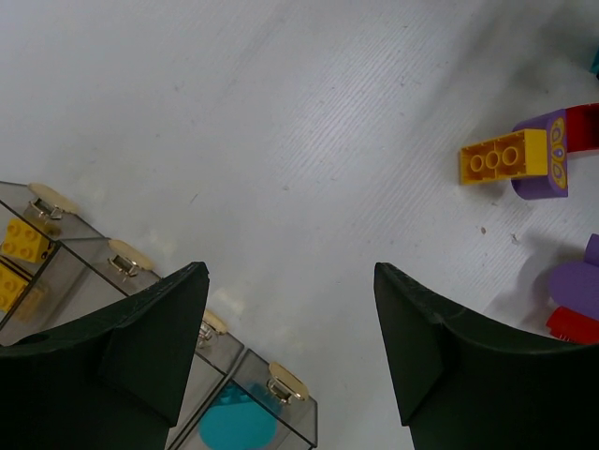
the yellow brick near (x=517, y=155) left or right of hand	right
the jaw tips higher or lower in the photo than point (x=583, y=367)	higher
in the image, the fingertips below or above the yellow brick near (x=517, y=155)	below
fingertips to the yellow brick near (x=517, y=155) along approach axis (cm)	12
